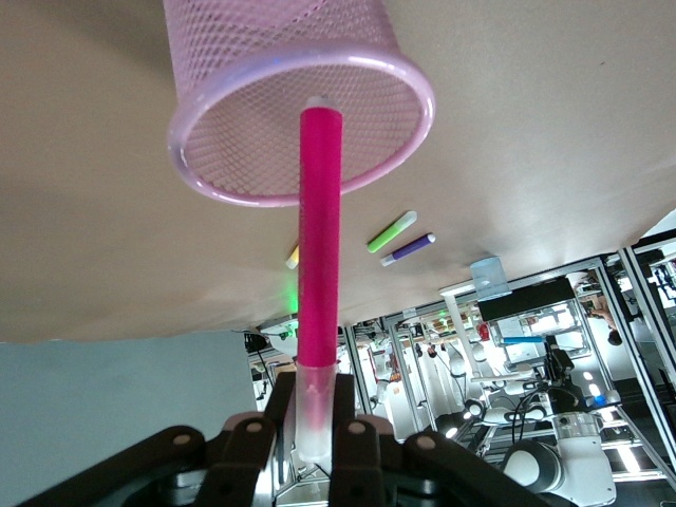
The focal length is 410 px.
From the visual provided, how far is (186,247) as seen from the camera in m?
0.465

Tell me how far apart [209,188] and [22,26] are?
0.115 meters

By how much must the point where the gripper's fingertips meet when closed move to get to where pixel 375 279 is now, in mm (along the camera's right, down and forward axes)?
(90, -13, 787)

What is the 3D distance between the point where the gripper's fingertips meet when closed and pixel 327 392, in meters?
0.027

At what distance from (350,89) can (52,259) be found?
383 mm

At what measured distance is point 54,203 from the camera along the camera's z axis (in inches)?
12.18

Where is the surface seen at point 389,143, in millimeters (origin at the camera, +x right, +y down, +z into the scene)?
(19, -46, 164)

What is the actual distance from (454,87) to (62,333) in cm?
75.6

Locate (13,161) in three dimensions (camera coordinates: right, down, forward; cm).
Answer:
(-20.3, -6.0, 25.2)

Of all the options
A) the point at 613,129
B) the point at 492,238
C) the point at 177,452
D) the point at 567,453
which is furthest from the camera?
the point at 492,238

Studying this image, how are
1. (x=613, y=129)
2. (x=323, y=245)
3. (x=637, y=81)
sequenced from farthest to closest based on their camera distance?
(x=613, y=129), (x=637, y=81), (x=323, y=245)

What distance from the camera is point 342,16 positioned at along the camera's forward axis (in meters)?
0.111

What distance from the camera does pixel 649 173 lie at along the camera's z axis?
633mm

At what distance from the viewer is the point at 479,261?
3.473ft

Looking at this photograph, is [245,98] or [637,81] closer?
[245,98]

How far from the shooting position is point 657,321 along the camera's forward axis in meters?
1.483

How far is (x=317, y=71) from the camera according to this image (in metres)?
0.175

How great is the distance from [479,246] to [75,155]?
2.525 ft

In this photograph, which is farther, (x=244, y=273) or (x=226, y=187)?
(x=244, y=273)

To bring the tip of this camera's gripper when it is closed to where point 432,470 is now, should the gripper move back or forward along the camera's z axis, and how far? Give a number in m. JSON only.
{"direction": "back", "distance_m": 0.063}

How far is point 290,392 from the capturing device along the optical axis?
145mm

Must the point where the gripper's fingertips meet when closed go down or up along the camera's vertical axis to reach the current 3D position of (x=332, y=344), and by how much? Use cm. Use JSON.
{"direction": "up", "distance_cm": 3.2}

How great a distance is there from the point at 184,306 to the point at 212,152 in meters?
0.643

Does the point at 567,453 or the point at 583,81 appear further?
the point at 567,453

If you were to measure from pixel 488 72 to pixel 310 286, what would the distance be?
0.231 metres

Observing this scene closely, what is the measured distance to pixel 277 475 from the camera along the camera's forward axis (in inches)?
4.81

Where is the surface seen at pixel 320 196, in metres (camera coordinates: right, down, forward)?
(-0.006, -0.019, 0.129)
